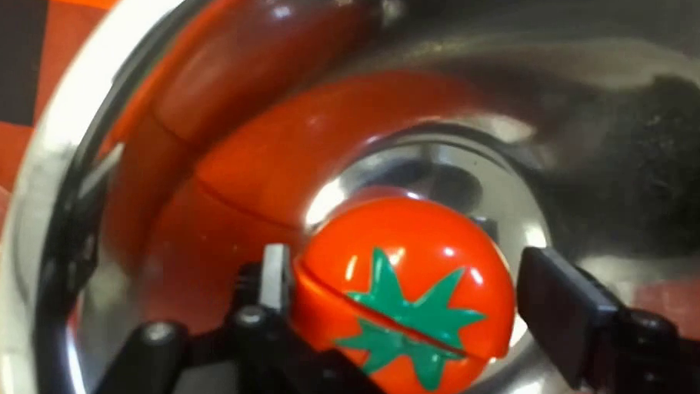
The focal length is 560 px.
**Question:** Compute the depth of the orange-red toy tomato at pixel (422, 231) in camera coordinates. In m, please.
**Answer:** I'd say 0.140 m.

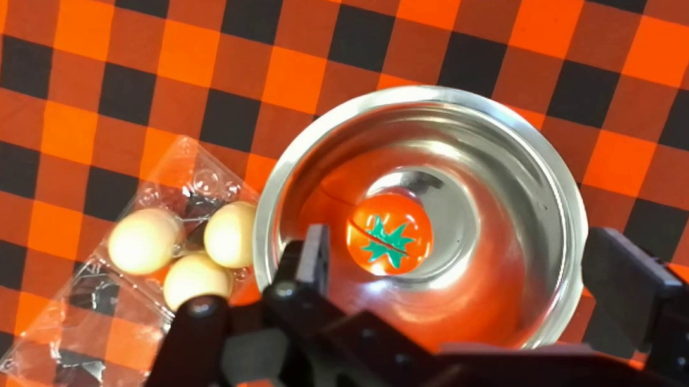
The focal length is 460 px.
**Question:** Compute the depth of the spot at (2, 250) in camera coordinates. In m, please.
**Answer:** I'd say 0.398 m.

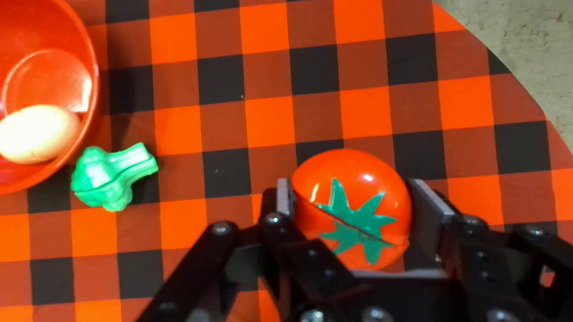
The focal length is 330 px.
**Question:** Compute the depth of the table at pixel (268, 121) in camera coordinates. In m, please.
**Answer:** I'd say 0.279 m.

